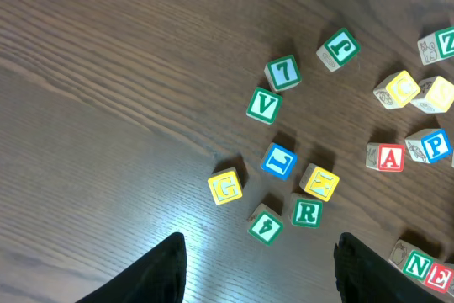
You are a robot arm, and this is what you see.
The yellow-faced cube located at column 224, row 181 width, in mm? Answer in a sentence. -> The breadth of the yellow-faced cube located at column 224, row 181 is about 30mm.
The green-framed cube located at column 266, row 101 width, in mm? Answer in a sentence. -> The breadth of the green-framed cube located at column 266, row 101 is about 31mm.
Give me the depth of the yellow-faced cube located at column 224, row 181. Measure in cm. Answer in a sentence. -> The distance from the camera to the yellow-faced cube located at column 224, row 181 is 28.9cm.
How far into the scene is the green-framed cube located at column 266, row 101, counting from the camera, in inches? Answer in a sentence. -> The distance from the camera to the green-framed cube located at column 266, row 101 is 11.2in.
